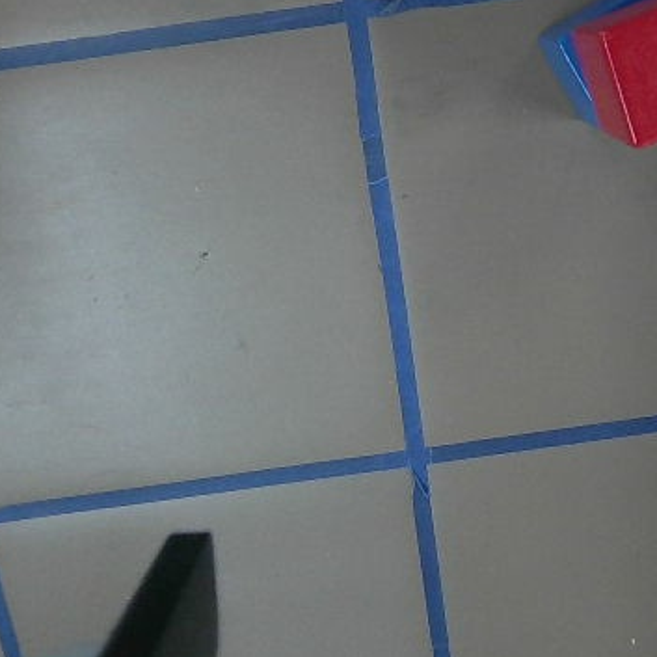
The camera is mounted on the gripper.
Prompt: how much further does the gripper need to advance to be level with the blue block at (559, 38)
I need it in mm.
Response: 234

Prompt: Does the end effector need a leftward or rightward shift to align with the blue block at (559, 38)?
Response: right

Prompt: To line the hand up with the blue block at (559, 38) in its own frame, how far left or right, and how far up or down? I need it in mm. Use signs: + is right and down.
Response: [54, -119]

